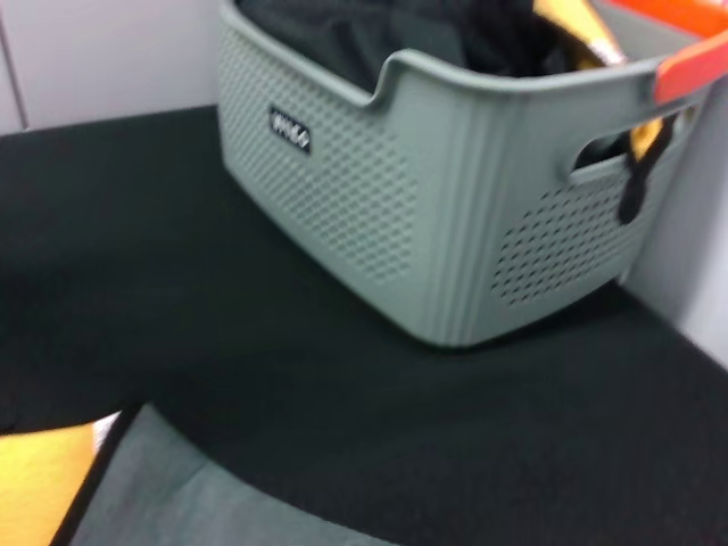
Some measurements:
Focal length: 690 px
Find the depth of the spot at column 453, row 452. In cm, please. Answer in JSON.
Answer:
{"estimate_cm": 39.1}
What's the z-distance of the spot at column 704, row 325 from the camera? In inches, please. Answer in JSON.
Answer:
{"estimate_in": 20.7}
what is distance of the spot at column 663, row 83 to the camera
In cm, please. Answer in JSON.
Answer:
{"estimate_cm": 38.3}
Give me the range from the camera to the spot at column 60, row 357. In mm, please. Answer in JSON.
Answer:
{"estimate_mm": 420}
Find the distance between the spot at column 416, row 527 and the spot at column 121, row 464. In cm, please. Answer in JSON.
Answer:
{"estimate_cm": 15.5}
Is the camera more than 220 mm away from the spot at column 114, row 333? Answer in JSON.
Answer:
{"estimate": true}
